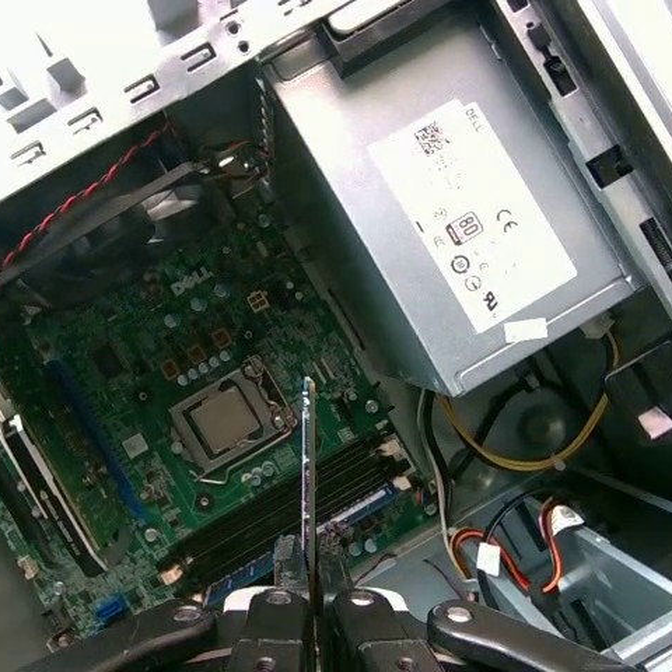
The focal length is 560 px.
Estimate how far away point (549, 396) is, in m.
0.351
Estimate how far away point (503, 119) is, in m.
0.199
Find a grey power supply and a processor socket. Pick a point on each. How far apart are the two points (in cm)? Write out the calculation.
Grey power supply: pixel (445, 210), depth ≈ 20.0 cm
Processor socket: pixel (230, 423), depth ≈ 33.6 cm
Difference in the image plane ≈ 13.1 cm
Depth difference = 33.6 − 20.0 = 13.6 cm
Straight-line distance = √(difference in the image plane² + depth difference²) = √(13.1² + 13.6²) = 18.9 cm
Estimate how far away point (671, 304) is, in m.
0.190
